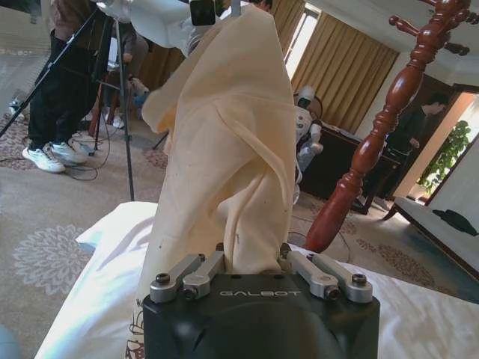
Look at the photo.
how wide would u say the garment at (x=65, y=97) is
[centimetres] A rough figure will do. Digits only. 32
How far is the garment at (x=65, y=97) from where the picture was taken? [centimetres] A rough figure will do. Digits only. 172
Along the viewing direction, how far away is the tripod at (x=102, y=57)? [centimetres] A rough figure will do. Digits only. 169
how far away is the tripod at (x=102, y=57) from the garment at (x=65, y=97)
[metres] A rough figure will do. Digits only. 0.32
